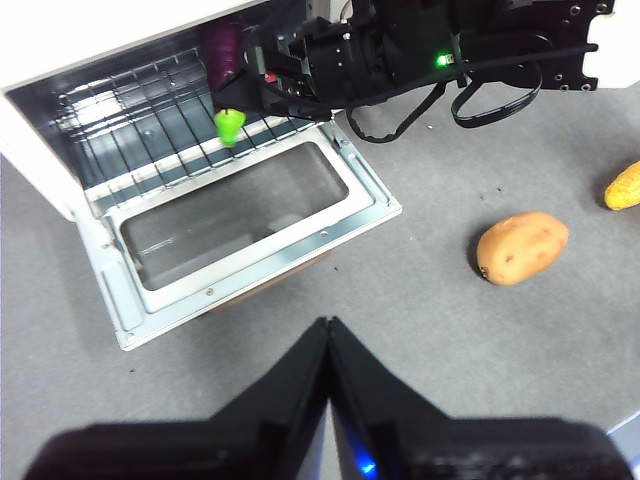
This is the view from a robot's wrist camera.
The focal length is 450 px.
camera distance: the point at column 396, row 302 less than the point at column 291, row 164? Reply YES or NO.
YES
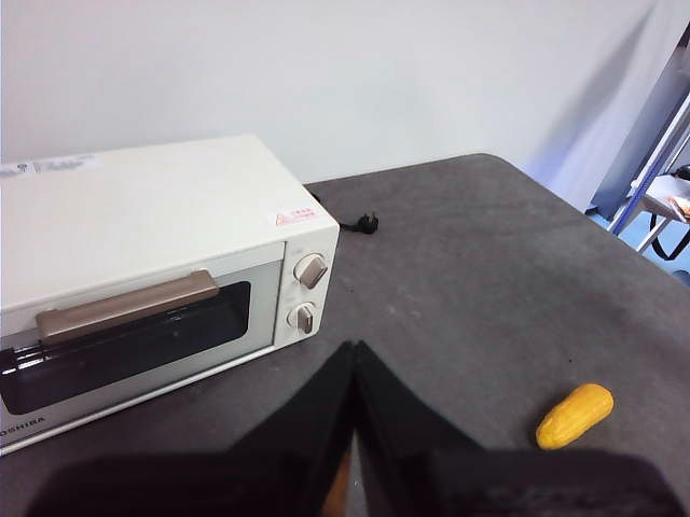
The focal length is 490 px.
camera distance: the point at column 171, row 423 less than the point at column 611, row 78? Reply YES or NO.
YES
